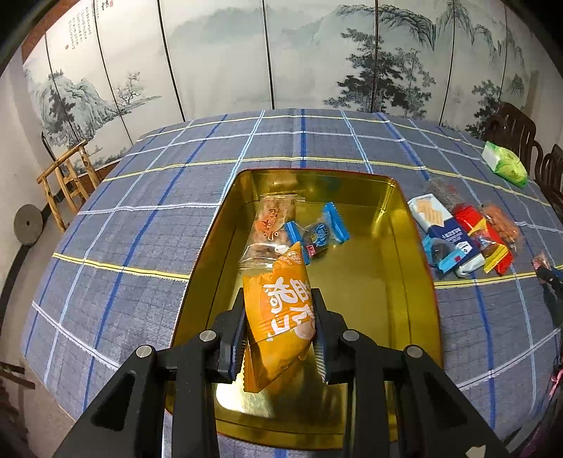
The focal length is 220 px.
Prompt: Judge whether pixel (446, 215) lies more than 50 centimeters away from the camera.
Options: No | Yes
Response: No

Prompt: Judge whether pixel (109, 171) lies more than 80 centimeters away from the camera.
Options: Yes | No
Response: Yes

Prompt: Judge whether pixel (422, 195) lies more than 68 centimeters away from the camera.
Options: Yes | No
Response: No

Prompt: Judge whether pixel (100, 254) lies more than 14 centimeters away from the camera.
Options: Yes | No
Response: Yes

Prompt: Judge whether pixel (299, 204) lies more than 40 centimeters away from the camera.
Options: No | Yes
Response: No

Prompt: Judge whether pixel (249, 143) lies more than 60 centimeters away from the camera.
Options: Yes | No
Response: No

